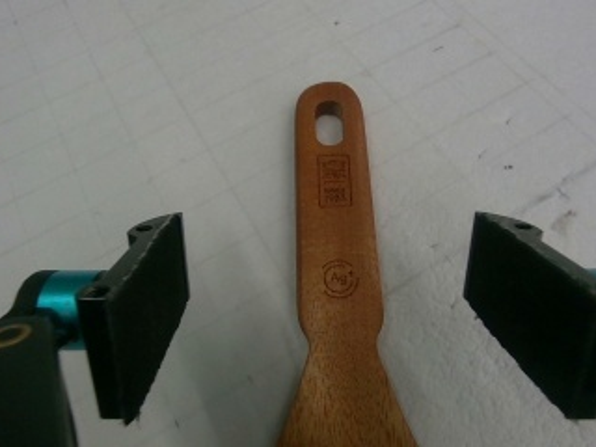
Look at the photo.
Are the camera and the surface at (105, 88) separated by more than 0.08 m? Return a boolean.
True

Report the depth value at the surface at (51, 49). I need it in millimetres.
It's roughly 176 mm from the lens.

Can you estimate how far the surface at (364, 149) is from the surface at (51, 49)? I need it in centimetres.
roughly 14.8 cm

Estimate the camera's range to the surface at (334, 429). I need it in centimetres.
Roughly 10.5 cm from the viewpoint.

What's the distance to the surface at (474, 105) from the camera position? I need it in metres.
0.152 m from the camera.

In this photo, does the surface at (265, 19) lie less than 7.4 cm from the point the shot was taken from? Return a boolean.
False

